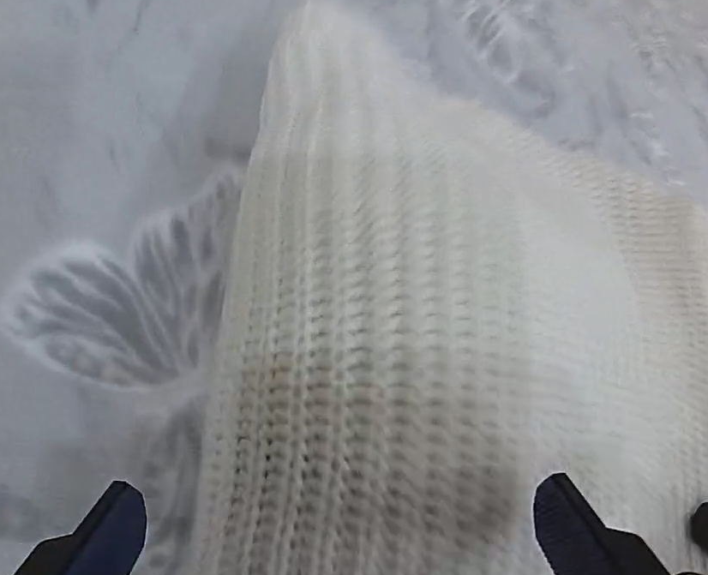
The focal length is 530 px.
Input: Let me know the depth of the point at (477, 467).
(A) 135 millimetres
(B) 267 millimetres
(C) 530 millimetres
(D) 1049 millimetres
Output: A
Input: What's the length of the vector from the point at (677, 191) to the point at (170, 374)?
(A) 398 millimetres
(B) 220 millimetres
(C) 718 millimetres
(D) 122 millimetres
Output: A
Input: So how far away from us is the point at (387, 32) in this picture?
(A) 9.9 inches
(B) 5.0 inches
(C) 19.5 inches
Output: A
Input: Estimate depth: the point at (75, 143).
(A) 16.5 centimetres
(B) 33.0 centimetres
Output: A
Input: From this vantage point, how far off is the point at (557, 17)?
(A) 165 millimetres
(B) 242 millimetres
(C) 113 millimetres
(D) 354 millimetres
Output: D
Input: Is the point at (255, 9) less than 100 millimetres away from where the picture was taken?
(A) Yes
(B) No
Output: B
